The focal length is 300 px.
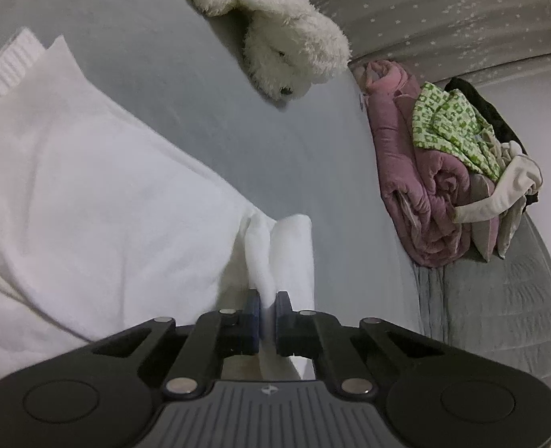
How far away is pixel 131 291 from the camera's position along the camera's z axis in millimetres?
126

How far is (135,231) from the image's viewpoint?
13.6 cm

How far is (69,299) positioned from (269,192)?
0.21 metres

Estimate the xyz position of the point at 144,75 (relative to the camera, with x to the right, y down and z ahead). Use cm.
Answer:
(-8.8, -10.1, 16.9)

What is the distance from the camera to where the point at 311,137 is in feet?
1.42

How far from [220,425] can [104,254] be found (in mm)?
100

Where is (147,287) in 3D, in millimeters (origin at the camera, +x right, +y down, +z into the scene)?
(-63, 31, 135)

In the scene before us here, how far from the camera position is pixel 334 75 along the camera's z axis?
12.89 inches

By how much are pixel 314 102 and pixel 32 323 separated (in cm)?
52.8

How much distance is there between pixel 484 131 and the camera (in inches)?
35.67

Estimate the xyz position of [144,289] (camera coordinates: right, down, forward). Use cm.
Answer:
(-6.4, 3.2, 13.3)

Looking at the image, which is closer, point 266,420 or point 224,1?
point 266,420

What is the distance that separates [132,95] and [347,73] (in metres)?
1.17

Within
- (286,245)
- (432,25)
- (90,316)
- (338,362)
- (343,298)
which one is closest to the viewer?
(338,362)

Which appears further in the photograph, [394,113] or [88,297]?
[394,113]

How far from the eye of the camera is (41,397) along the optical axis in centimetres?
4.3

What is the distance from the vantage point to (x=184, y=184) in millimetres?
174

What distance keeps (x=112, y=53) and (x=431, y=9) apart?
96.02 inches

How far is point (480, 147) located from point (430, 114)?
22.7 centimetres

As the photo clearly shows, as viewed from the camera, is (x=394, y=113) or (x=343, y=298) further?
(x=394, y=113)

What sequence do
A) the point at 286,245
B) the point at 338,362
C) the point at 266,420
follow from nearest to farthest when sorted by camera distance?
the point at 266,420 < the point at 338,362 < the point at 286,245

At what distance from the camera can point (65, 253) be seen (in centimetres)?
9.8

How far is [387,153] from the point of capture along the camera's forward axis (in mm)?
930
